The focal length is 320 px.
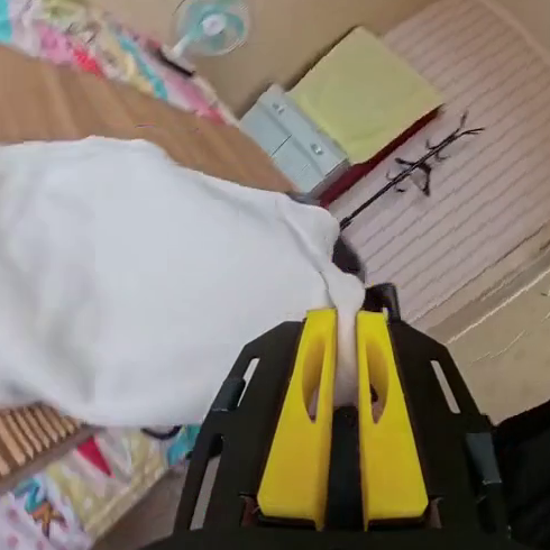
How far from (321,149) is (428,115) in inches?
37.34

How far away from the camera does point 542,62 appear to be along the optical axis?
1.874 m

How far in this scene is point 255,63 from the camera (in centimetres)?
221.6

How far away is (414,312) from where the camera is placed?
275.1cm

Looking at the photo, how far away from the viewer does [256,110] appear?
255.6 cm

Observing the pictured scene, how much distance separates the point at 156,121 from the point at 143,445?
34.63 inches

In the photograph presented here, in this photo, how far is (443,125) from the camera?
2369 millimetres

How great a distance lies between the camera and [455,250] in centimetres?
252.5

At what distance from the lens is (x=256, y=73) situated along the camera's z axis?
2.330 metres

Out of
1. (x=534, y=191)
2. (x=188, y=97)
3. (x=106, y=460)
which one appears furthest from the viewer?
(x=534, y=191)

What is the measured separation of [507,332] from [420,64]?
249.8cm

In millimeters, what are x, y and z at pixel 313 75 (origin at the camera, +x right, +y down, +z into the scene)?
(245, -1737, 2488)

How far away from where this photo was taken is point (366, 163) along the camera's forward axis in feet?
8.440

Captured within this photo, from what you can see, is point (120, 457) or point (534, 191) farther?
point (534, 191)

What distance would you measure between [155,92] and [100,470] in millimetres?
1187

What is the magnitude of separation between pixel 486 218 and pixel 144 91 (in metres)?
2.675

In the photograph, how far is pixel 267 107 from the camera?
2.528m

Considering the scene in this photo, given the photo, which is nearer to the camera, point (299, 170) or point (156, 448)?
point (156, 448)

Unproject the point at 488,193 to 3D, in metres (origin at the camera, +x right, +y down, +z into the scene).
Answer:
(1.813, -0.783, 2.311)

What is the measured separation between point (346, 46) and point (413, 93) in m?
0.734

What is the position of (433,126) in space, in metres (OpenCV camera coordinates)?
(1.310, -1.363, 2.405)

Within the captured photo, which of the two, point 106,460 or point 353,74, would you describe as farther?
point 353,74

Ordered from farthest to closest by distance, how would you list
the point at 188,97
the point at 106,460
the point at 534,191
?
1. the point at 534,191
2. the point at 188,97
3. the point at 106,460
